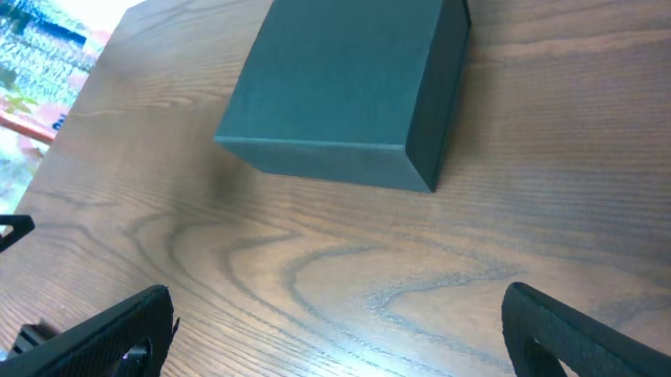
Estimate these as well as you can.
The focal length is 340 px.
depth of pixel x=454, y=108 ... 31 cm
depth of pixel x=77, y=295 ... 50 cm
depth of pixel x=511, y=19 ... 31 cm
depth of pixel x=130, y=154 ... 57 cm
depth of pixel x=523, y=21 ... 31 cm
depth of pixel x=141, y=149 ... 57 cm
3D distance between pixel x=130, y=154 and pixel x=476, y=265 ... 57 cm
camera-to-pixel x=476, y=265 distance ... 25 cm
